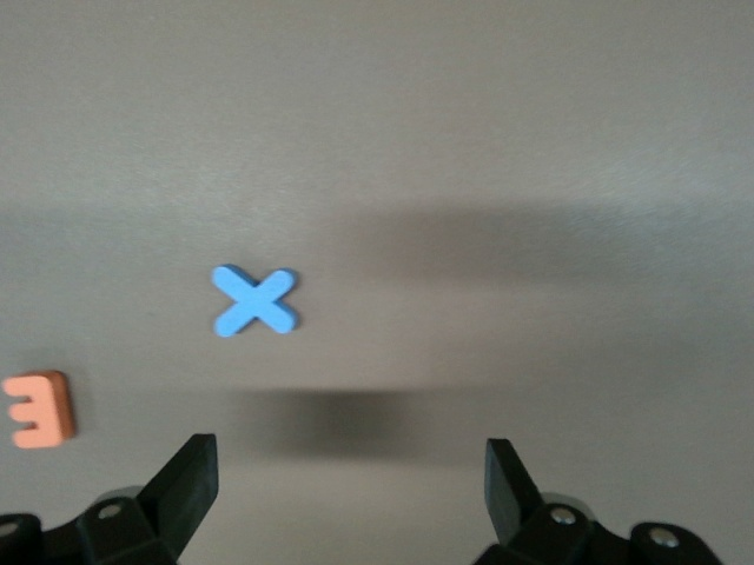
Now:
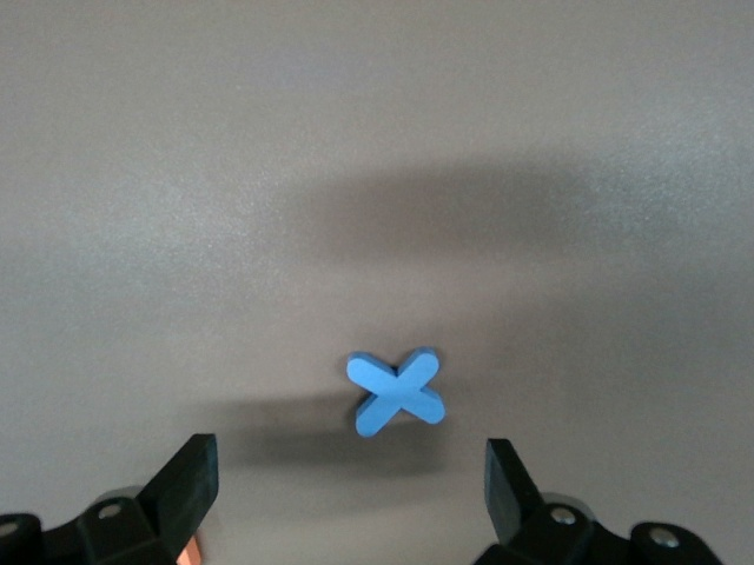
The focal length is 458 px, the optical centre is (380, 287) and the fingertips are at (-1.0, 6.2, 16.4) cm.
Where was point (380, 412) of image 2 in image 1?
[237, 318]
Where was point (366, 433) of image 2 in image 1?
[224, 334]
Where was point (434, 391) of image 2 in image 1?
[290, 308]
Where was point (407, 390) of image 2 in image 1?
[260, 300]
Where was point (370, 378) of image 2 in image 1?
[231, 285]
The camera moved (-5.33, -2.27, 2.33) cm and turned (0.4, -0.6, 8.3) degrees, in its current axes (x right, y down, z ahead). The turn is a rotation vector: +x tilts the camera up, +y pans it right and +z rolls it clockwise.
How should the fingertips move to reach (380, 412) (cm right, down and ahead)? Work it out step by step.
Same point in image 1: (237, 318)
Lens distortion: small
Corrected for the turn = (237, 318) rotated by (-0.4, 0.6, -8.3) degrees = (248, 341)
Parallax in x = 248 - 380 = -132 px
Pixels from centre = 248 - 380 = -132 px
Depth = (focal length * move right - pixels from centre * move ahead) / parallax = (458 * (-5.33) - (-132) * 2.33) / (-132) = (-2441.14 - (-307.56)) / (-132) = -2133.58 / (-132) = 16.2 cm
Right of the camera = (x - centre x) * depth / focal length = (380 - 380) * 16.2 / 458 = 0.0 cm
Down from the camera = (y - centre y) * depth / focal length = (412 - 287) * 16.2 / 458 = 4.4 cm
Offset = (right, down, depth) - fingertips = (0.0, 4.4, 16.2) - (-1.0, 6.2, 16.4) = (1.0, -1.8, -0.2) cm
Is that point where the fingertips would close? no
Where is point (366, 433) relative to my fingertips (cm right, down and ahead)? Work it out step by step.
Same point in image 1: (224, 334)
Lens distortion: small
Corrected for the turn = (224, 334) rotated by (-0.4, 0.6, -8.3) degrees = (238, 359)
Parallax in x = 238 - 366 = -128 px
Pixels from centre = 238 - 380 = -142 px
Depth = (focal length * move right - pixels from centre * move ahead) / parallax = (458 * (-5.33) - (-142) * 2.33) / (-128) = (-2441.14 - (-330.86)) / (-128) = -2110.28 / (-128) = 16.5 cm
Right of the camera = (x - centre x) * depth / focal length = (366 - 380) * 16.5 / 458 = -0.5 cm
Down from the camera = (y - centre y) * depth / focal length = (433 - 287) * 16.5 / 458 = 5.3 cm
Offset = (right, down, depth) - fingertips = (-0.5, 5.3, 16.5) - (-1.0, 6.2, 16.4) = (0.5, -0.9, 0.1) cm
Is that point where the fingertips would close? yes
